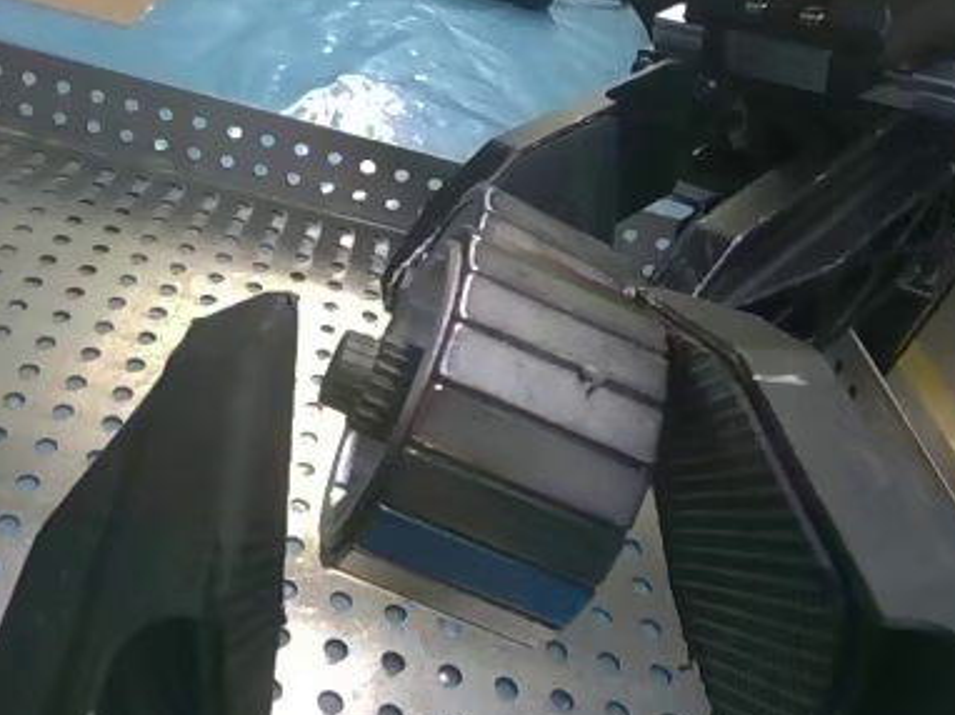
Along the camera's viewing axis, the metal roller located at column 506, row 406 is 3.7 in out.
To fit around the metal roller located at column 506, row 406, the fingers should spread 1.3 in.
